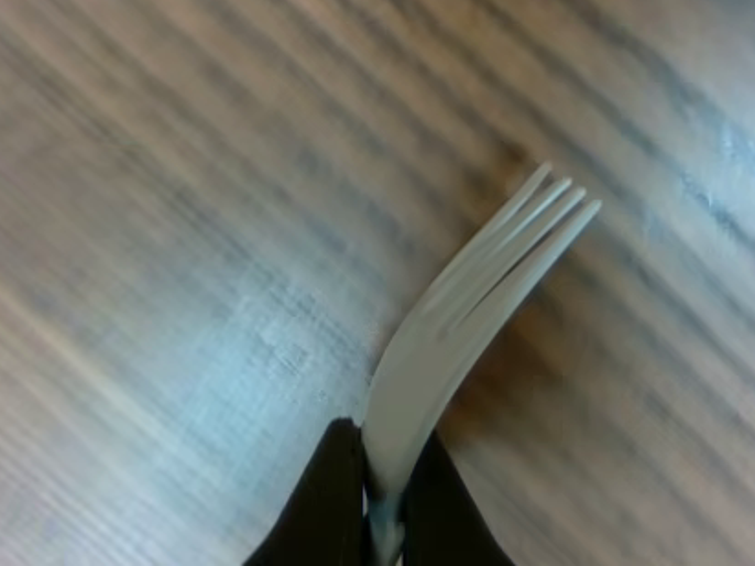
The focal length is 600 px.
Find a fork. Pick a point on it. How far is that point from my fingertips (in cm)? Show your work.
Where the fingertips would meet: pixel (383, 448), depth ≈ 9.5 cm
Fork: pixel (470, 301), depth ≈ 9.5 cm
Forward = object depth - fingertip depth = 9.5 - 9.5 = 0.0 cm
Right of the fingertips ≈ 1.4 cm
Down from the fingertips ≈ -2.4 cm
Total distance = √(forward² + right² + down²) = √(0.0² + 1.4² + (-2.4)²) = 2.8 cm
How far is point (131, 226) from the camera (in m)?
0.103
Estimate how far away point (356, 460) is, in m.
0.078
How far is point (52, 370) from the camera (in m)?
0.116
